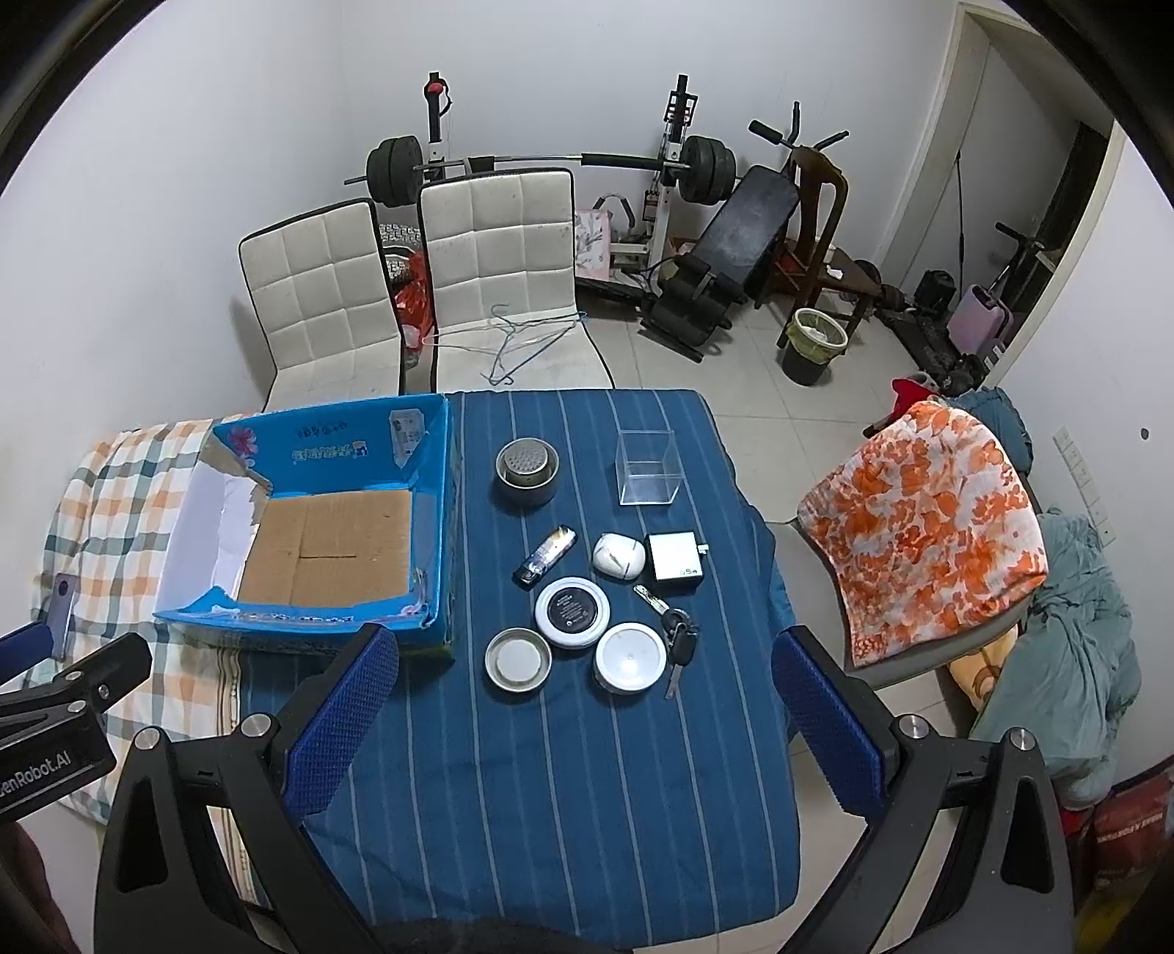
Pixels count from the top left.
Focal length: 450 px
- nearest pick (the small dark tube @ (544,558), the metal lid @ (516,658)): the metal lid
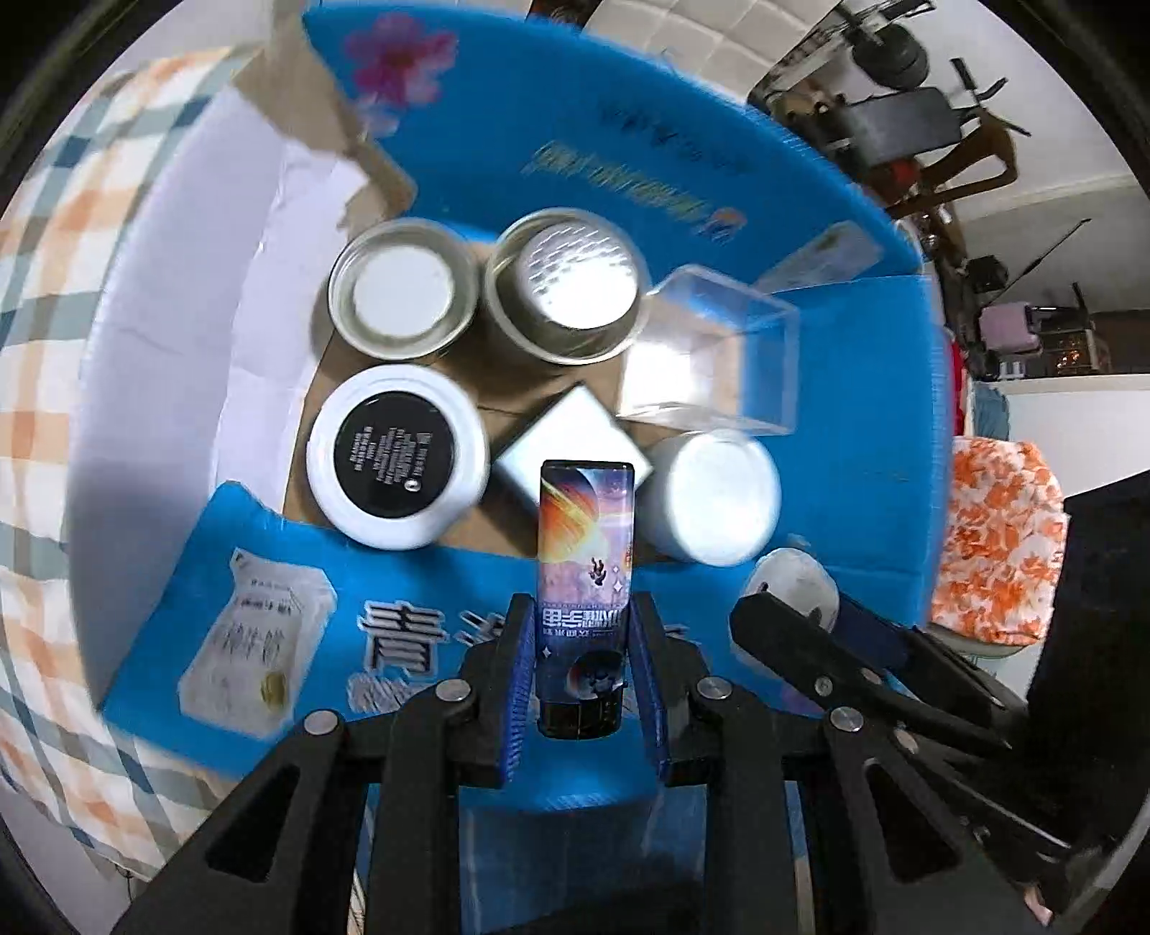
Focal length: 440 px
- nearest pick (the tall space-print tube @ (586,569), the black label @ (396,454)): the tall space-print tube
